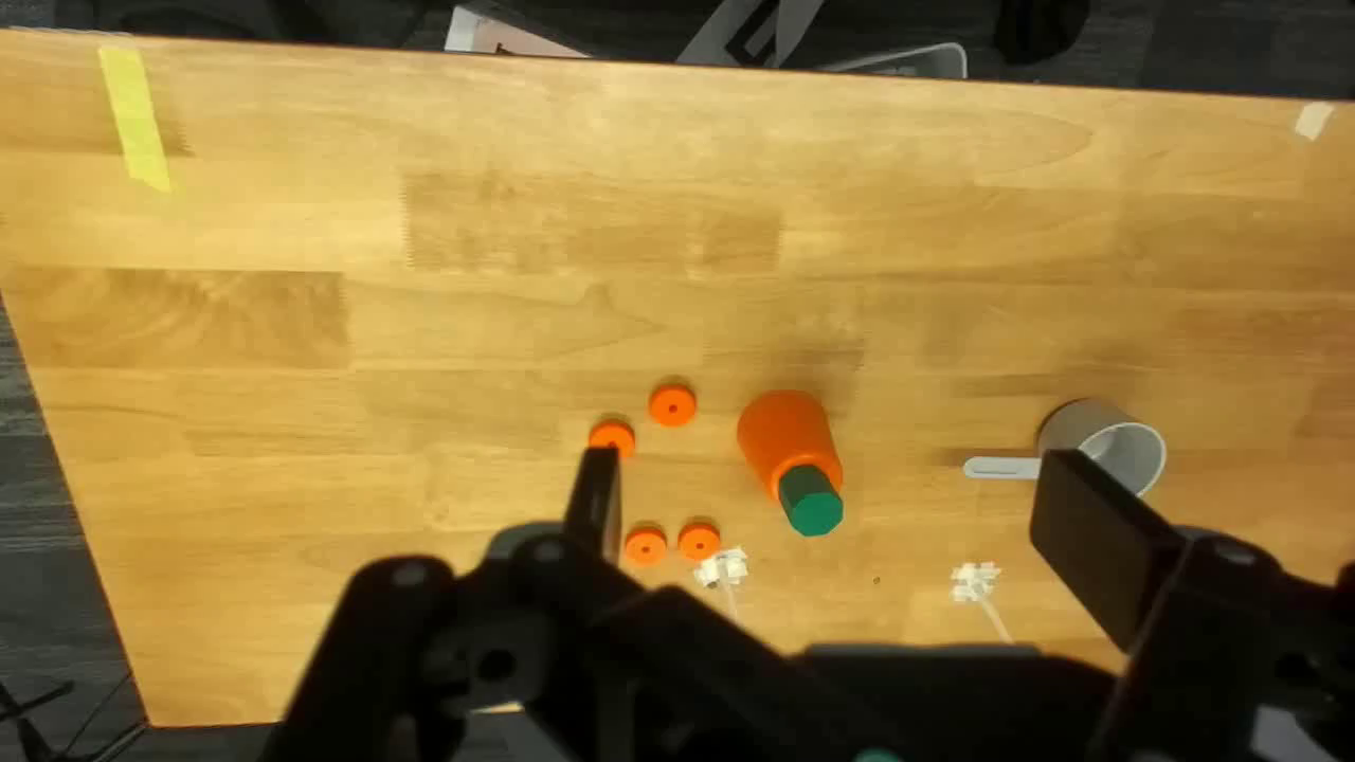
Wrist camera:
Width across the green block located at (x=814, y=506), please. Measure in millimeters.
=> 50 millimeters
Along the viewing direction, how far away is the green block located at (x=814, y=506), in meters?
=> 0.53 meters
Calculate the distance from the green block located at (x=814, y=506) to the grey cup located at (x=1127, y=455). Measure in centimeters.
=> 32 centimeters
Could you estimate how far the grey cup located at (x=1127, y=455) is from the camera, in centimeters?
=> 67 centimeters
